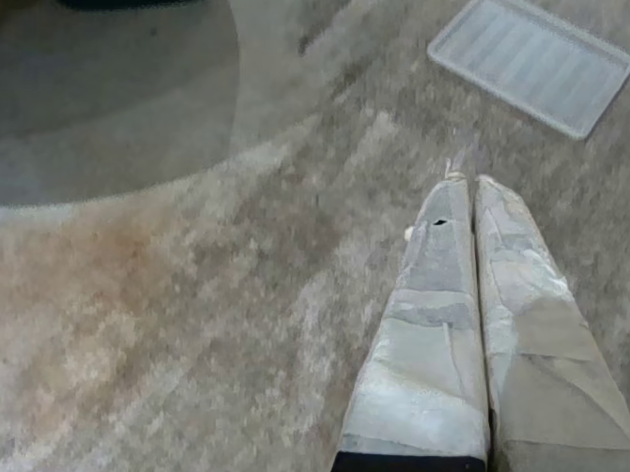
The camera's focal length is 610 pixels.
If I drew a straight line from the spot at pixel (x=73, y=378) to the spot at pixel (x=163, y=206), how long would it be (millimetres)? 229
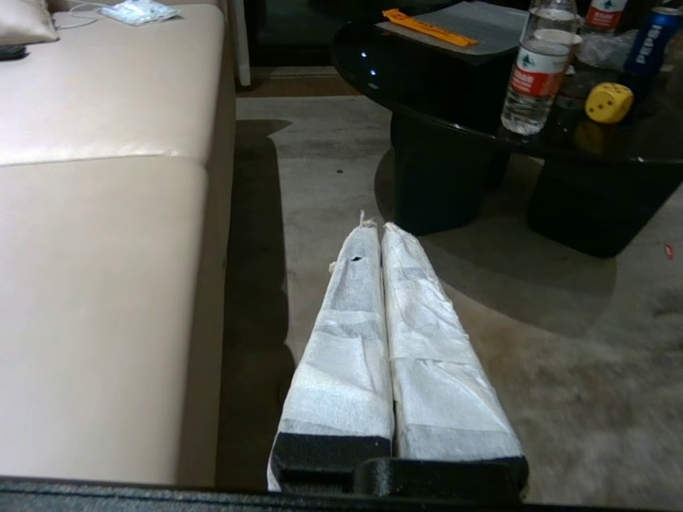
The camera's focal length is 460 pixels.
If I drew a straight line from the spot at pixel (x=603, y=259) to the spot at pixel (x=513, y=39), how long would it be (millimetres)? 584
